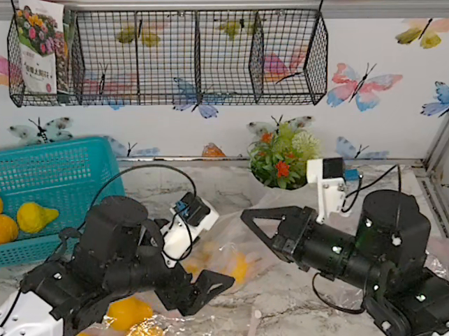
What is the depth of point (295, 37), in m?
0.979
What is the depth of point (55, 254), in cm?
62.7
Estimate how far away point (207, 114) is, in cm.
120.0
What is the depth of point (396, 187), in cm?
118.9
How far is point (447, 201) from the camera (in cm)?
122.4
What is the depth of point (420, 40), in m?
1.032
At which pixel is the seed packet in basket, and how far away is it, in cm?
(39, 35), 90.7 cm
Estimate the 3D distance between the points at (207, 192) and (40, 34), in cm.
49.3
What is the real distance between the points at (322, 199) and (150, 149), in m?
0.663
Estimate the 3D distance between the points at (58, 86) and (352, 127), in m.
0.663
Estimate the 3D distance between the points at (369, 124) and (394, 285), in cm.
69.8
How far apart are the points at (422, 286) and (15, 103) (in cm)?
71.5
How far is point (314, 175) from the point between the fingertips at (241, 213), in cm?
10.8
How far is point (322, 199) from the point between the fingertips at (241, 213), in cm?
10.9
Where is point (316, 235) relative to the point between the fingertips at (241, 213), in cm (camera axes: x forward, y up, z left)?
-7.7, -2.6, -7.8
